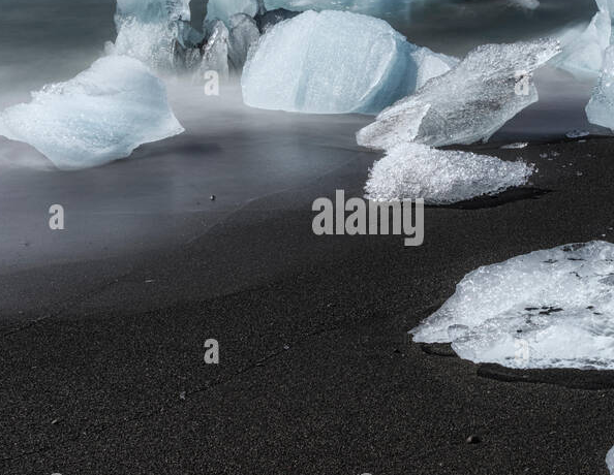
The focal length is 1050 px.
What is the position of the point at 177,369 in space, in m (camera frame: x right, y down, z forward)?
(-0.49, 0.50, 4.00)

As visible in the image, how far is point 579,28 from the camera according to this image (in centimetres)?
1333

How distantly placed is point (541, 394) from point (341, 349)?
839mm

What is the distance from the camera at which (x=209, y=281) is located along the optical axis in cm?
493

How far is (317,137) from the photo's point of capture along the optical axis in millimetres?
8213

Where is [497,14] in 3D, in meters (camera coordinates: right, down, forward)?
(2.63, -3.07, 14.36)

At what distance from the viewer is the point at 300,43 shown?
902cm

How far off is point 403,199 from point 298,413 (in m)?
2.61

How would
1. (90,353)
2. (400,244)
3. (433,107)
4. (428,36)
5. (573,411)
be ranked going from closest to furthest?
(573,411)
(90,353)
(400,244)
(433,107)
(428,36)

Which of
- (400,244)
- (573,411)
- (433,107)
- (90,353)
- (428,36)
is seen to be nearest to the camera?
(573,411)

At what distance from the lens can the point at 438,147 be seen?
25.0 ft

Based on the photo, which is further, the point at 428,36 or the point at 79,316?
the point at 428,36

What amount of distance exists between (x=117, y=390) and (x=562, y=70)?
8.04m

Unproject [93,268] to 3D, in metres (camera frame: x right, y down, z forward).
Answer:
(-1.04, 0.16, 5.18)

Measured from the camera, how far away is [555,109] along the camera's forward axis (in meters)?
9.18

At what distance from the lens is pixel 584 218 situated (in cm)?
566

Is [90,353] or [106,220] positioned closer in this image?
[90,353]

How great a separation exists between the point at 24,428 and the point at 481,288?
1852 mm

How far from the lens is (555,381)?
3699 mm

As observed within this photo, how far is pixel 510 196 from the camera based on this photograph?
6040 mm

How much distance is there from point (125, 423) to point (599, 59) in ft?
25.8

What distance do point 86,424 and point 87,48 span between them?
31.4ft

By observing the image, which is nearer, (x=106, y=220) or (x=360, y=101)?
(x=106, y=220)
